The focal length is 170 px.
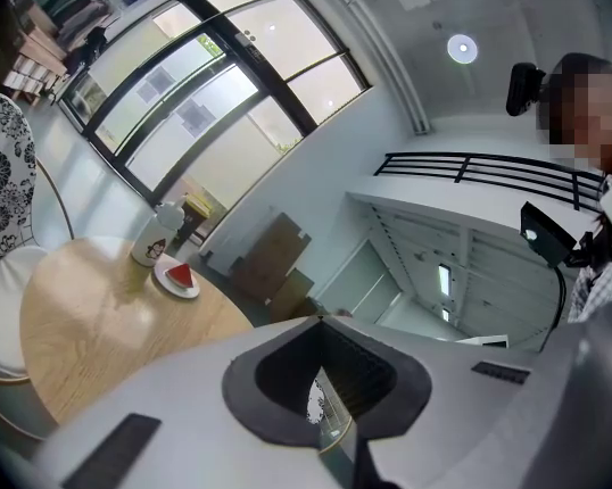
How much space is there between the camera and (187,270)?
17.00 inches

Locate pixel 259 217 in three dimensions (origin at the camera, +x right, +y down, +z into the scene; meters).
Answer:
(-0.637, -0.364, 2.325)

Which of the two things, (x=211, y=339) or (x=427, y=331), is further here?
(x=427, y=331)

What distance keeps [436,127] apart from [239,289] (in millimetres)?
4486

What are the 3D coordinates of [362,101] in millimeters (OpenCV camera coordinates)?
(924, -2440, 2284)

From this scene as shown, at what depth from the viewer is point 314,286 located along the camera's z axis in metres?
3.105

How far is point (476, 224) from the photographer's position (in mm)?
1231

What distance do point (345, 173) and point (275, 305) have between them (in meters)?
2.464

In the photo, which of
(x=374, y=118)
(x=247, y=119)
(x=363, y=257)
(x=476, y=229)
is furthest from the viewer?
(x=363, y=257)

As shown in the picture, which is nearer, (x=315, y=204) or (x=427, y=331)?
(x=315, y=204)

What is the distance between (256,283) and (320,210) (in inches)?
56.90

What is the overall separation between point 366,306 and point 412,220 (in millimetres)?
2592

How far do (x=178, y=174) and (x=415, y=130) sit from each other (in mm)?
4336

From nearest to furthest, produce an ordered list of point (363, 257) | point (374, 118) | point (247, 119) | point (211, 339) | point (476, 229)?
1. point (211, 339)
2. point (476, 229)
3. point (247, 119)
4. point (374, 118)
5. point (363, 257)

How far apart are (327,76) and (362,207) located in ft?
8.069

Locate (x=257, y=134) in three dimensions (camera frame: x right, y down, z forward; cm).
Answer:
(-72.6, -157.4, 218.5)

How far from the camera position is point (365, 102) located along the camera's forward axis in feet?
7.594

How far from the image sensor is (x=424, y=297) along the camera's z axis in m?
4.016

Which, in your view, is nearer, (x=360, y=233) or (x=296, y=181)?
(x=296, y=181)

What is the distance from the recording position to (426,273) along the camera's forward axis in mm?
3146

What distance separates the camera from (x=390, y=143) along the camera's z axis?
277.8cm

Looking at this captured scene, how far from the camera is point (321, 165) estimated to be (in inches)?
95.23

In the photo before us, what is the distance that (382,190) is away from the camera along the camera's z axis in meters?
2.219
